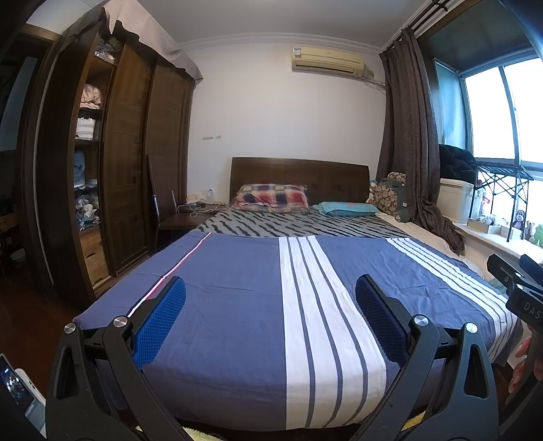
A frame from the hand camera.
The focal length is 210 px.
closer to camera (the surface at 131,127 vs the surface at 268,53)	The surface at 131,127.
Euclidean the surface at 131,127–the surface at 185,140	0.9 meters.
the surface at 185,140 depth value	2.1 meters.
